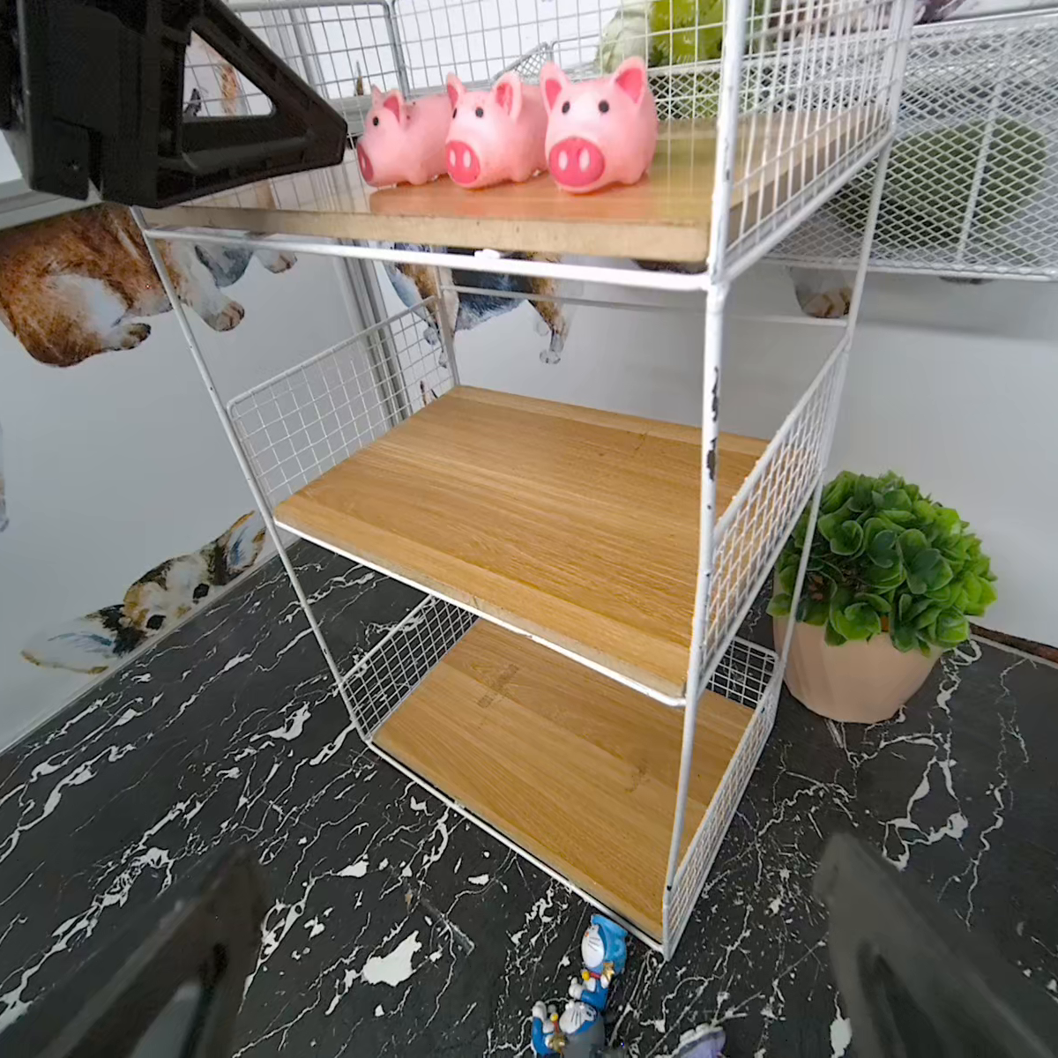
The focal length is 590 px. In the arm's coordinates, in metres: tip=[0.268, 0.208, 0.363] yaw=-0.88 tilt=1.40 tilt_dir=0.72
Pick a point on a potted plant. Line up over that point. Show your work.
Potted plant: at (899, 578)
Where the gripper would land: below the picture
Offset right in the picture ≈ 0.205 m
Offset up in the picture ≈ 0.248 m
Picture right, in the arm's axes = (cos(yaw), sin(yaw)) = (cos(-0.88), sin(-0.88)) = (0.637, -0.771)
Picture up, in the arm's axes = (-sin(yaw), cos(yaw)) = (0.771, 0.637)
Move = offset right × picture right + offset up × picture up = 0.205 × (0.637, -0.771) + 0.248 × (0.771, 0.637) = (0.322, 0.000) m
Goal = tip + move = (0.268, 0.208) + (0.322, 0.000) = (0.590, 0.208) m
Length of the move = √(0.322² + 0.000²) = 0.322 m
Lined up before the move (within 0.02 m)? 0.322 ≥ 0.02, so no
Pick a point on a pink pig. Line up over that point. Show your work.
Pink pig: at (599, 141)
Where the gripper would land: below the picture
Offset right in the picture ≈ 0.025 m
Offset up in the picture ≈ 0.156 m
Picture right, in the arm's axes = (cos(yaw), sin(yaw)) = (cos(-0.88), sin(-0.88)) = (0.637, -0.771)
Picture up, in the arm's axes = (-sin(yaw), cos(yaw)) = (0.771, 0.637)
Move = offset right × picture right + offset up × picture up = 0.025 × (0.637, -0.771) + 0.156 × (0.771, 0.637) = (0.136, 0.080) m
Goal = tip + move = (0.268, 0.208) + (0.136, 0.080) = (0.404, 0.288) m
Length of the move = √(0.136² + 0.080²) = 0.158 m
Lined up before the move (within 0.02 m)? 0.158 ≥ 0.02, so no
